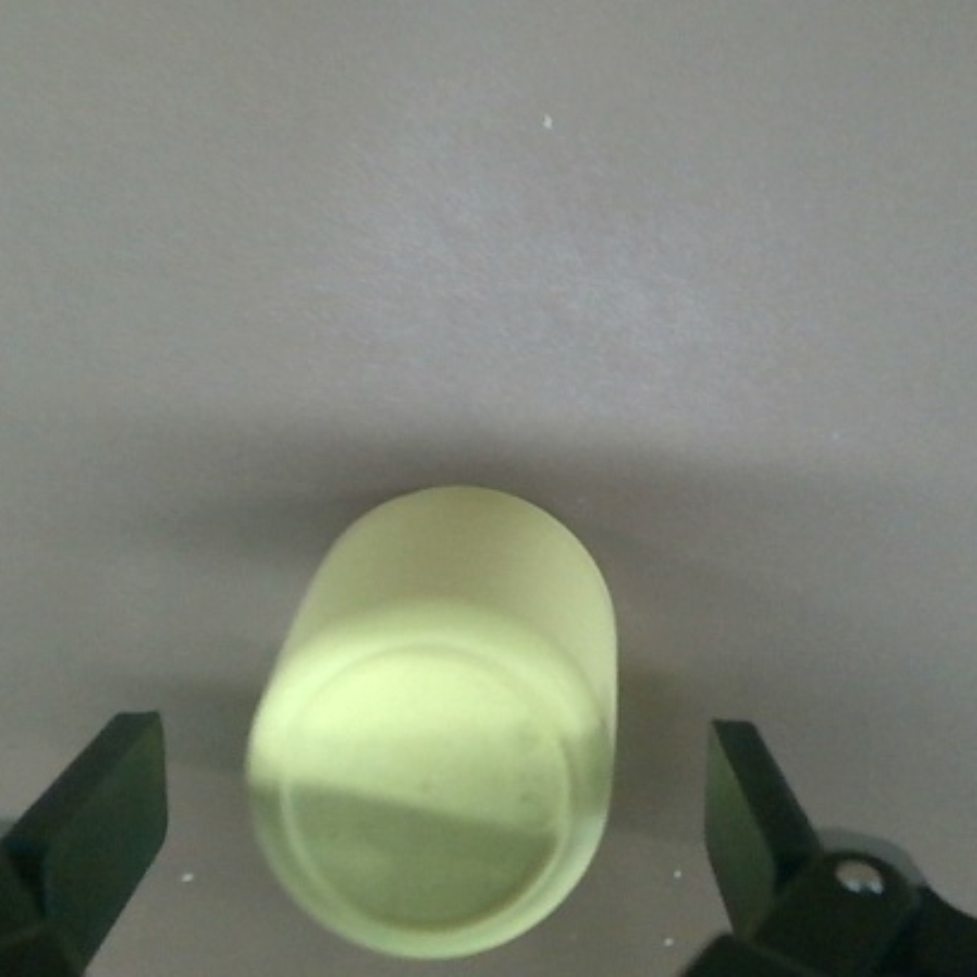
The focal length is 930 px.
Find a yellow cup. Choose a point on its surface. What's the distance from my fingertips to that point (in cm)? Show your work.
Where the fingertips would meet: at (444, 744), depth ≈ 16.4 cm
Yellow cup: at (433, 736), depth ≈ 13.7 cm
Forward = object depth - fingertip depth = 13.7 - 16.4 = -2.7 cm
Right of the fingertips ≈ 0.0 cm
Down from the fingertips ≈ -1.1 cm
Straight-line distance = sqrt(forward^2 + right^2 + down^2) = sqrt((-2.7)^2 + 0.0^2 + (-1.1)^2) = 2.9 cm
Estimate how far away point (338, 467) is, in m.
0.222
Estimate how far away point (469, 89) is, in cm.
22.1
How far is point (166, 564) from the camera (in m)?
0.223
